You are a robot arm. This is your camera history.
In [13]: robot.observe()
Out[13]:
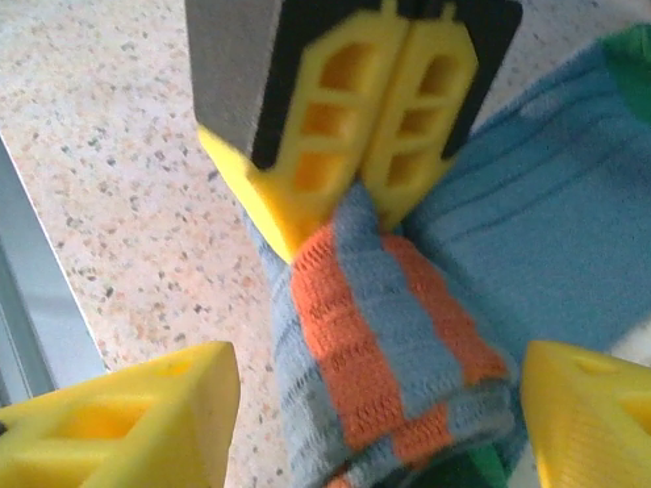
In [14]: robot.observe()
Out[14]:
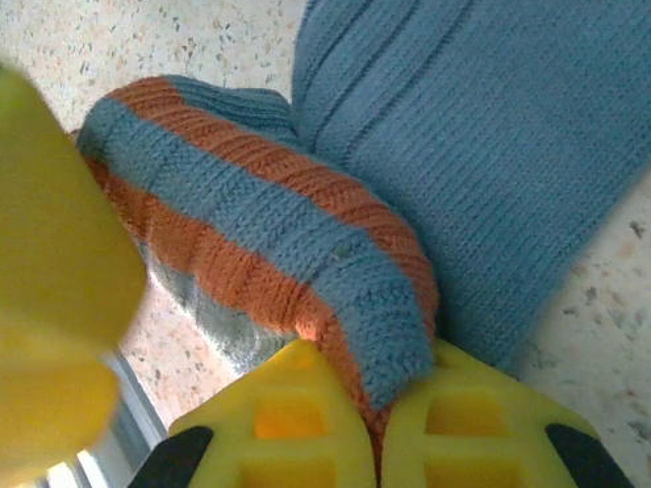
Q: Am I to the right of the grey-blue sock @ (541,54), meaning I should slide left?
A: No
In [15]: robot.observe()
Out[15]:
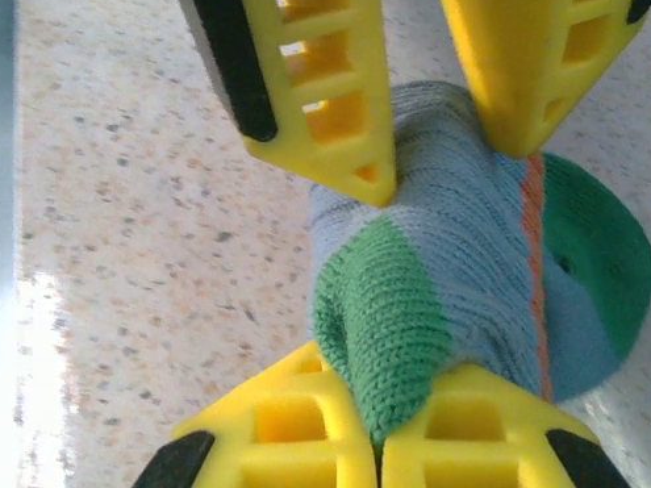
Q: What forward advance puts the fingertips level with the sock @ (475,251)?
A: About 0.008 m
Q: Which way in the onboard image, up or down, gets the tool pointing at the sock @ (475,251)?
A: Up
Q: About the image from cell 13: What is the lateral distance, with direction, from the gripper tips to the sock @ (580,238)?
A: Right by 0.060 m
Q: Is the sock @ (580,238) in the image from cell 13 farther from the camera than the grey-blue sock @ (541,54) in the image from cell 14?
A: Yes
